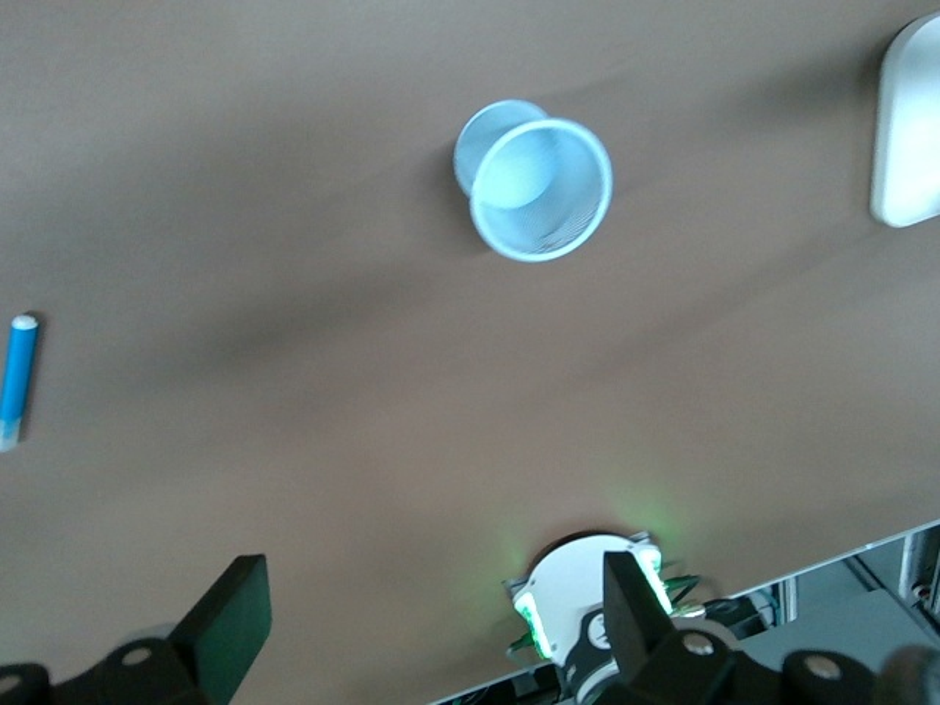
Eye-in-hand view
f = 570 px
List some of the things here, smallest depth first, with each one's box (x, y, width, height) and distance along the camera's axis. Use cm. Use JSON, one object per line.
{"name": "blue marker", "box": [0, 314, 38, 138], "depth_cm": 42.5}
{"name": "light blue plastic cup", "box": [454, 100, 158, 161], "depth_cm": 44.1}

